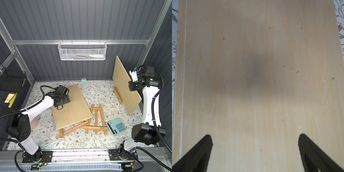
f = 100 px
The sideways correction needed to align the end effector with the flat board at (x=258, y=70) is 7 millimeters right.
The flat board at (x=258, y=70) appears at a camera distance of 169 millimeters.
